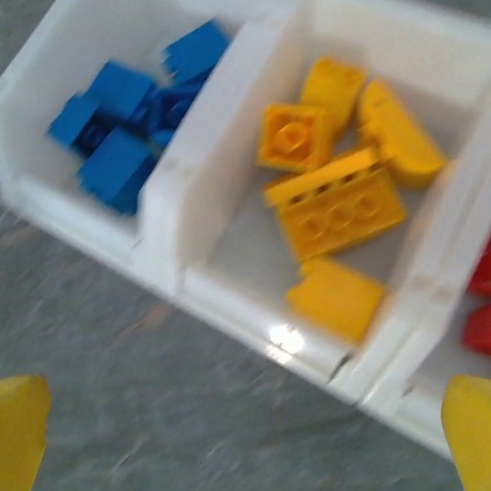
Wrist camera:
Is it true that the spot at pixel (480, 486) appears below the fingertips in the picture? yes
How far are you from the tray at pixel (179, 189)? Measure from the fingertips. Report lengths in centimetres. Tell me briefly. roughly 11.6 cm
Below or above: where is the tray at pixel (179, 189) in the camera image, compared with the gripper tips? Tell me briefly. The tray at pixel (179, 189) appears above the gripper tips in the camera image.
